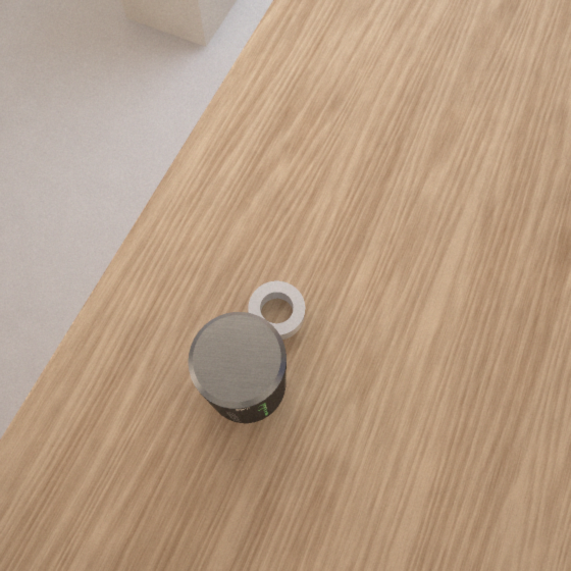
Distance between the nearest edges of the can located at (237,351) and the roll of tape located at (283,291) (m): 0.011m
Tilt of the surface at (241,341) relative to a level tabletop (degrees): 0°
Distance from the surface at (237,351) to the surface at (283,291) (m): 0.127m
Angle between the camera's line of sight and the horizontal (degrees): 69°
